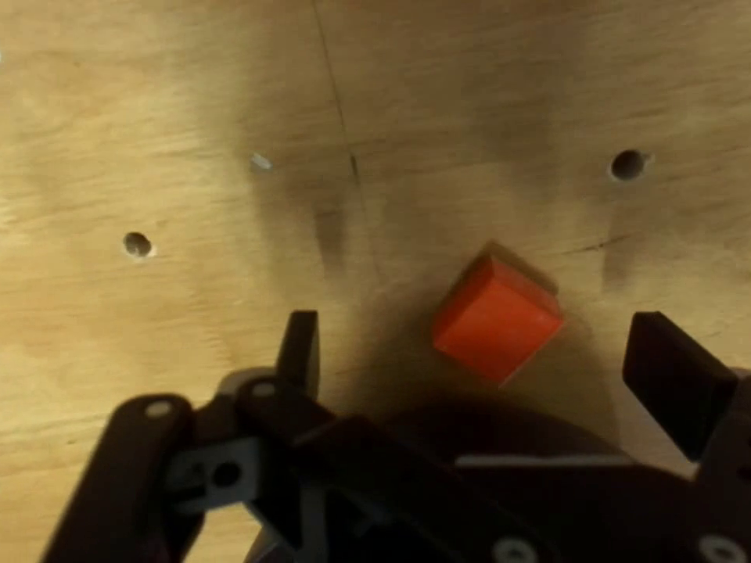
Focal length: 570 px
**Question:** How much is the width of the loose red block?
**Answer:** 0.035 m.

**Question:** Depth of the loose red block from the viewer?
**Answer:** 0.181 m.

